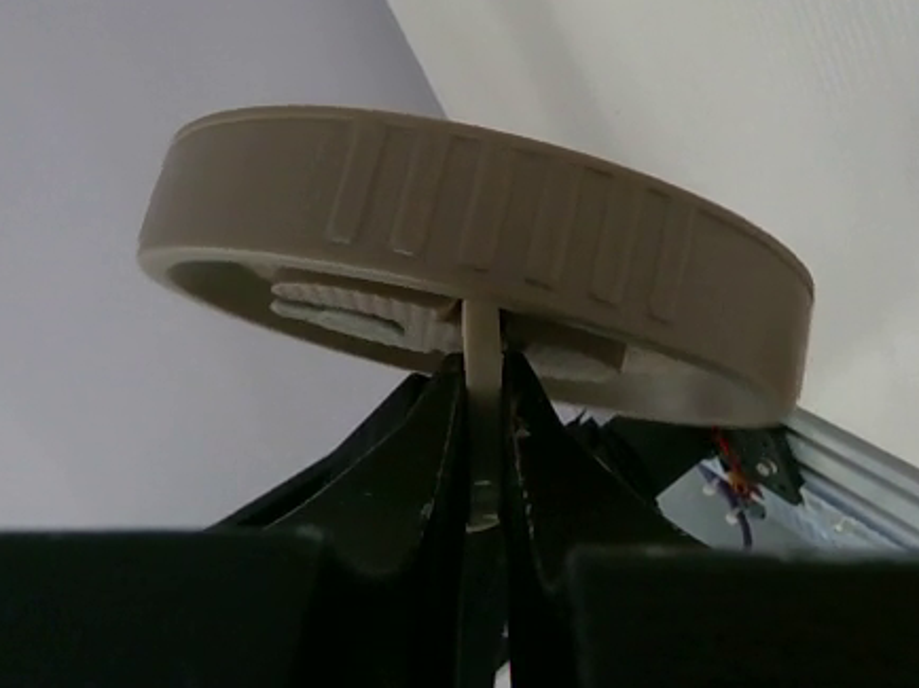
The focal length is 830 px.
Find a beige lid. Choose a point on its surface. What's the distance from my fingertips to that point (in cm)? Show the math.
Where the fingertips would meet: pixel (487, 355), depth ≈ 14.9 cm
Beige lid: pixel (346, 229), depth ≈ 10.6 cm
Forward = object depth - fingertip depth = 10.6 - 14.9 = -4.3 cm
Right of the fingertips ≈ -1.7 cm
Down from the fingertips ≈ -2.2 cm
Total distance = √(forward² + right² + down²) = √((-4.3)² + (-1.7)² + (-2.2)²) = 5.1 cm
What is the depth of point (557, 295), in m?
0.105
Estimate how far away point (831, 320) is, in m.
0.397
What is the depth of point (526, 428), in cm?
10.1
